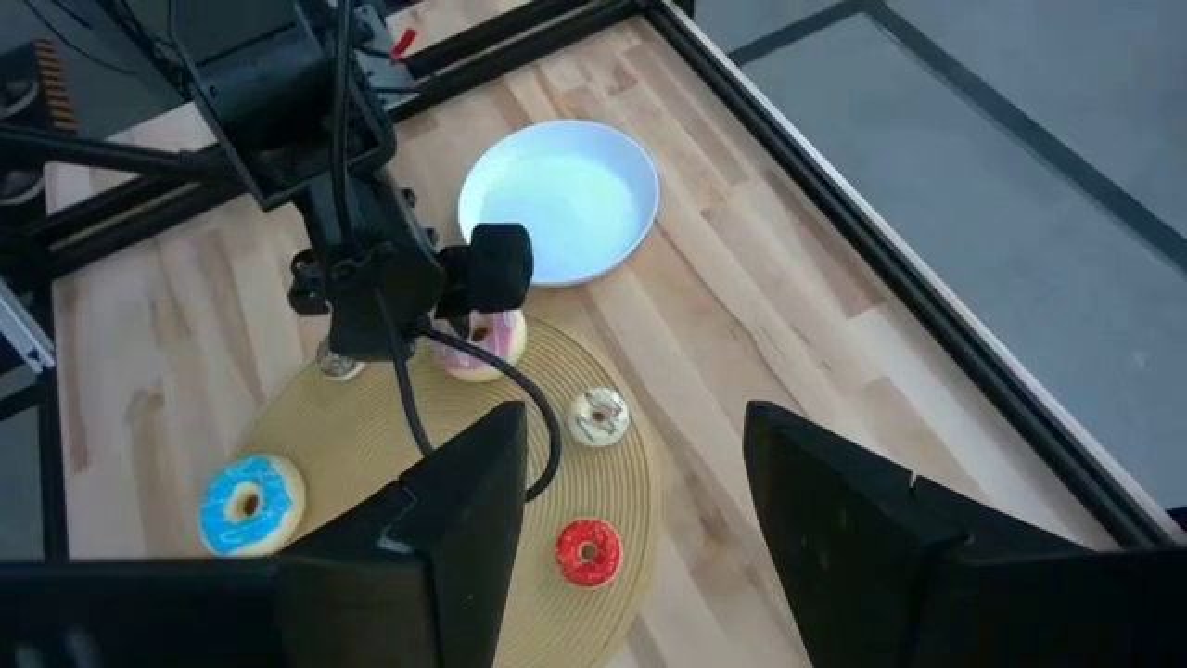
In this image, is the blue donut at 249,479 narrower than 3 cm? no
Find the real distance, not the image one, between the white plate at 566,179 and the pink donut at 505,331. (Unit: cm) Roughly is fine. around 19 cm
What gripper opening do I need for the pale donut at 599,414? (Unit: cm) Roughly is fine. around 5 cm
